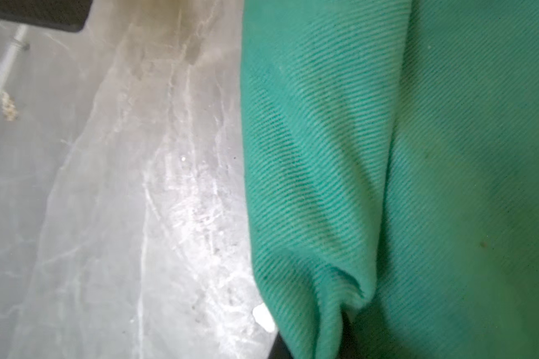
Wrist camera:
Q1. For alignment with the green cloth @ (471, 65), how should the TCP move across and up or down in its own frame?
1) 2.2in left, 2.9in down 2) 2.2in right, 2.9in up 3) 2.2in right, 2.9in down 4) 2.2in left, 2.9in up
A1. 2

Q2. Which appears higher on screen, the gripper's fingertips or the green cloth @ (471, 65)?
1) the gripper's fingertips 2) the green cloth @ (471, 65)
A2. 2

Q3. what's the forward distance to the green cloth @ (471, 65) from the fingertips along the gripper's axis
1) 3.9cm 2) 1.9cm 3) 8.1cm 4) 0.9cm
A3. 1

